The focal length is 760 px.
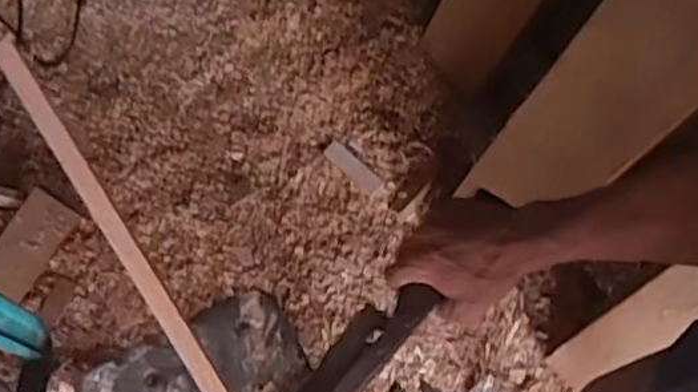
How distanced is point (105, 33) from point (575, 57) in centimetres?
99.9

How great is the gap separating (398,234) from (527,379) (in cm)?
34.9

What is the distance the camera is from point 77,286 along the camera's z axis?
1373 mm

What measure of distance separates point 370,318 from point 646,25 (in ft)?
1.413

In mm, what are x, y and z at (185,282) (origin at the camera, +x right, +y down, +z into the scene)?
(-297, 161, 1381)

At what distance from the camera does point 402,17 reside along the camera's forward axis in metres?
1.520

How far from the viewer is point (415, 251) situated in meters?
0.618

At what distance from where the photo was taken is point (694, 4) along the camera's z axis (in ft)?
2.447

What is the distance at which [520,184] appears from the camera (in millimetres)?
1054

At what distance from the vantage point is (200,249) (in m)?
1.394

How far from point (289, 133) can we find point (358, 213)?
0.207m

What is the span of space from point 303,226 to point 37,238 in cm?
47.8

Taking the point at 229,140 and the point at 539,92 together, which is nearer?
the point at 539,92

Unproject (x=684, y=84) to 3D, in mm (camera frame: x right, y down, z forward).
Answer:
(353, -115, 814)

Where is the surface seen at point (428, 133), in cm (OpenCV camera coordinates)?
(15.1, -11.3, 145.7)

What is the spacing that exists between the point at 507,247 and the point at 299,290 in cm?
82.8

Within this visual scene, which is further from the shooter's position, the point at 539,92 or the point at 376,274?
the point at 376,274

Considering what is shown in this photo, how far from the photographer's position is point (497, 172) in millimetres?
1079

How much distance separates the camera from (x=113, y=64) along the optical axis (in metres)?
1.526

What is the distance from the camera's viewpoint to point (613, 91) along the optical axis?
88.4 cm
